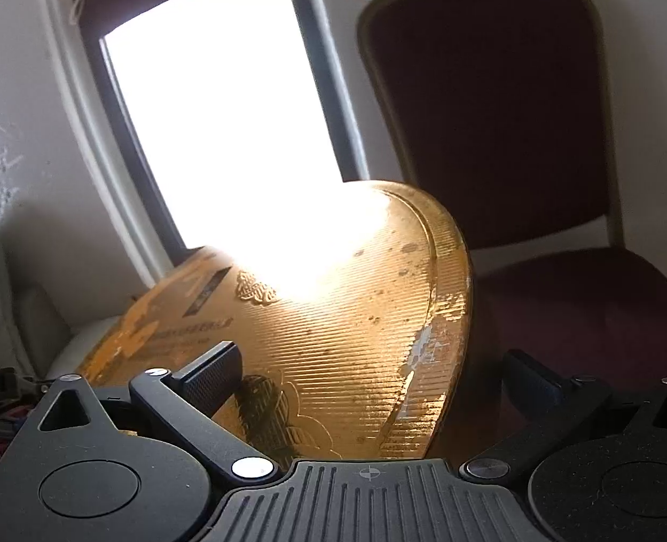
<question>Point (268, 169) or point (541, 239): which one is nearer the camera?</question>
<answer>Point (541, 239).</answer>
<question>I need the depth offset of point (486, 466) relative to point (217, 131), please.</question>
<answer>About -70.0 cm.</answer>
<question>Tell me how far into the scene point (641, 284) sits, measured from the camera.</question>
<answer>About 46.2 cm.</answer>
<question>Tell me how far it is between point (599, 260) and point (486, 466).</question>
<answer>About 62.4 cm.</answer>
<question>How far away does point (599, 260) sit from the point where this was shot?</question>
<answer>About 53.8 cm.</answer>
